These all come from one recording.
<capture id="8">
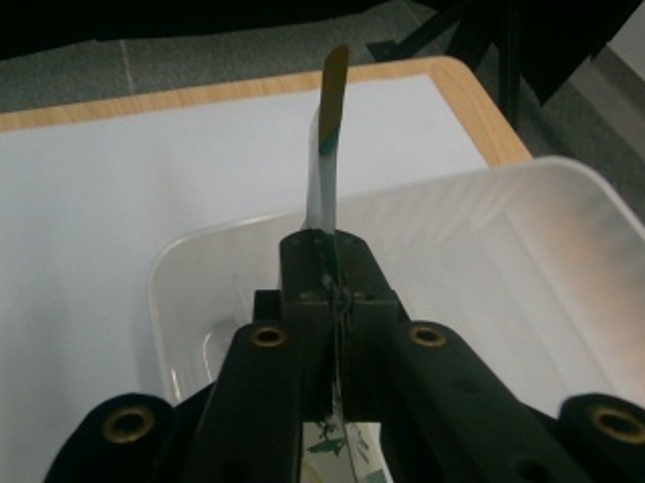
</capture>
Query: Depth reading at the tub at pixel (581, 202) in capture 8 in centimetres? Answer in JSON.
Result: {"answer_cm": 24.7}
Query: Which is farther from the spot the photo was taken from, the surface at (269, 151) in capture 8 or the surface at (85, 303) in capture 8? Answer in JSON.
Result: {"answer": "surface at (269, 151) in capture 8"}
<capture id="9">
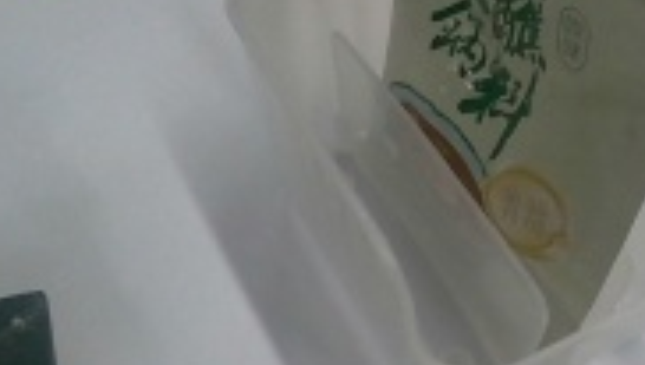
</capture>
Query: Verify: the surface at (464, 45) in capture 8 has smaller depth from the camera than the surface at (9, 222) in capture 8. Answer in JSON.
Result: {"answer": false}
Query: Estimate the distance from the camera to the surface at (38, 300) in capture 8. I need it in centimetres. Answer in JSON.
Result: {"answer_cm": 24.4}
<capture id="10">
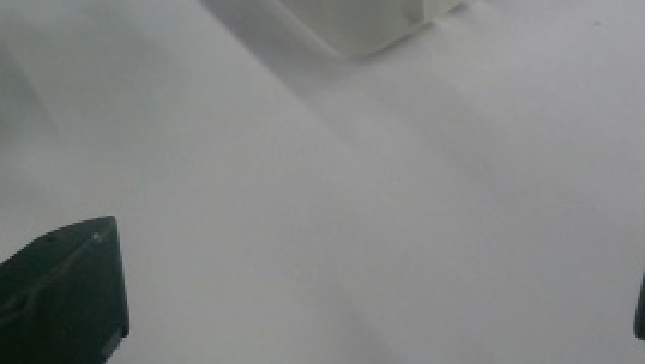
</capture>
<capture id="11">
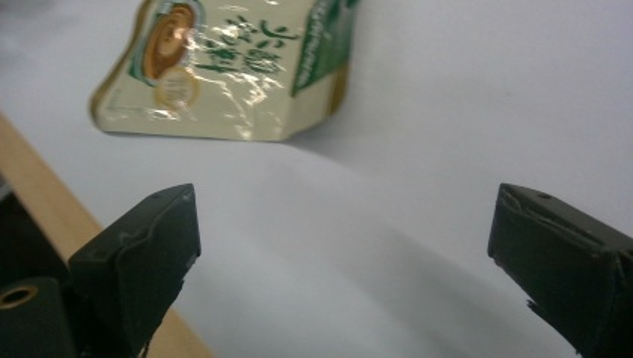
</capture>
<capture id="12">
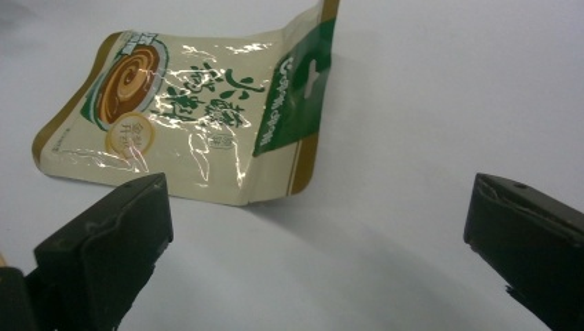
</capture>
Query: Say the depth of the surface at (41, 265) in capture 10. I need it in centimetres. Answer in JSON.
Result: {"answer_cm": 7.0}
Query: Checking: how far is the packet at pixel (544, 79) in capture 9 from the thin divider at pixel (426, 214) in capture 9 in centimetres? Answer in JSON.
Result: {"answer_cm": 7.7}
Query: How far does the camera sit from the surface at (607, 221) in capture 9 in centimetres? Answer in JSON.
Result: {"answer_cm": 18.9}
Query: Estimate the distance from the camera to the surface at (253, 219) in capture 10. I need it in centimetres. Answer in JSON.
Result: {"answer_cm": 22.9}
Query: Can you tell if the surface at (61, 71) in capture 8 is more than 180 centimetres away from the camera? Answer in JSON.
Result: {"answer": false}
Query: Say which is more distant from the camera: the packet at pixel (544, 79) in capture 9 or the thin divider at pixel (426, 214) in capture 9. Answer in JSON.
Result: {"answer": "thin divider"}
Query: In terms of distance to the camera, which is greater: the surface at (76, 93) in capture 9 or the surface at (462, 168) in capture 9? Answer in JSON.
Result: {"answer": "surface at (76, 93) in capture 9"}
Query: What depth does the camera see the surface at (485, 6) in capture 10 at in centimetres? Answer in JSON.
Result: {"answer_cm": 29.3}
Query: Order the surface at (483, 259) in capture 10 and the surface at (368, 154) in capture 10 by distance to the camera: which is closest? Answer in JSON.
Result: {"answer": "surface at (483, 259) in capture 10"}
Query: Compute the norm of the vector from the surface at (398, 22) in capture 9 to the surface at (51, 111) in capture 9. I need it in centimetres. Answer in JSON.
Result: {"answer_cm": 17.3}
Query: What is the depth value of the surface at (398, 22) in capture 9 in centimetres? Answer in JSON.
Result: {"answer_cm": 24.5}
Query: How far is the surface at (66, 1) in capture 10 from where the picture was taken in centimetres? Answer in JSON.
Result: {"answer_cm": 33.6}
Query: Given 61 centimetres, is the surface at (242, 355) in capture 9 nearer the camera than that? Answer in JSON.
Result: {"answer": true}
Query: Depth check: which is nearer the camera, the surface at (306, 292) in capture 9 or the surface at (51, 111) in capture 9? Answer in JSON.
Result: {"answer": "surface at (306, 292) in capture 9"}
